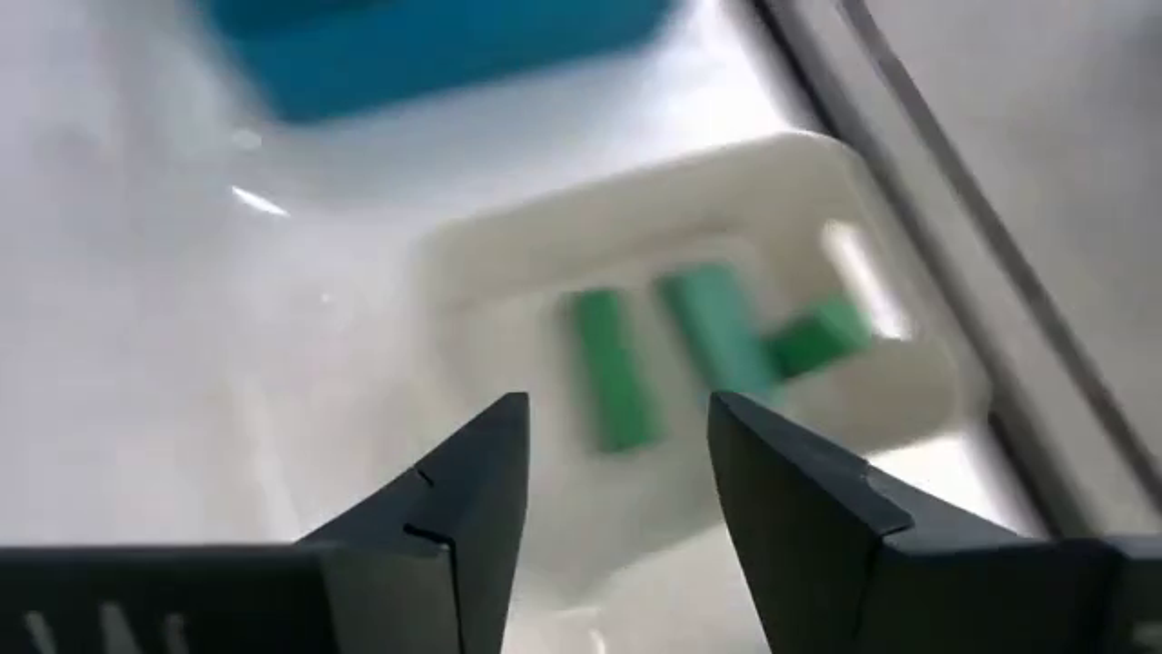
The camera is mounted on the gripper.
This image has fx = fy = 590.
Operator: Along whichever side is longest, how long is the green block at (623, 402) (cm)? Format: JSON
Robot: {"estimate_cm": 7.4}
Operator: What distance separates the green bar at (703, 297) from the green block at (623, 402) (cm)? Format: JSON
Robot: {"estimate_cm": 6.0}
